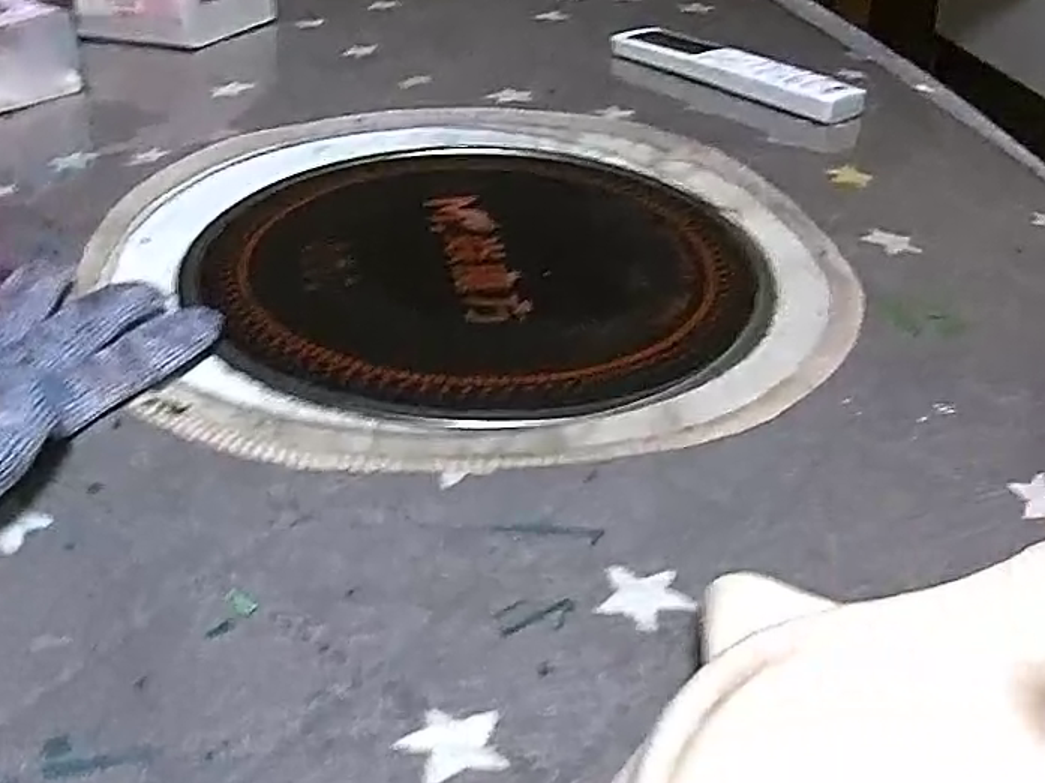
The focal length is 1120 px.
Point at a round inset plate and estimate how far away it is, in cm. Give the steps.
Location: (416, 284)
Edge pixels: (182, 285), (766, 285)
Apparent size = 766 - 182 = 584 px
Physical size ≈ 23.0 cm
Distance from the camera = focal length * physical size / apparent size = 1120 * 23.0 / 584 = 44.1 cm
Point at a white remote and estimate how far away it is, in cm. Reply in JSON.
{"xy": [741, 74], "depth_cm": 57.0}
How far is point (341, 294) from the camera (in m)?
0.414
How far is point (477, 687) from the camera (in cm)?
26.2
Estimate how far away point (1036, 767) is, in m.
0.205
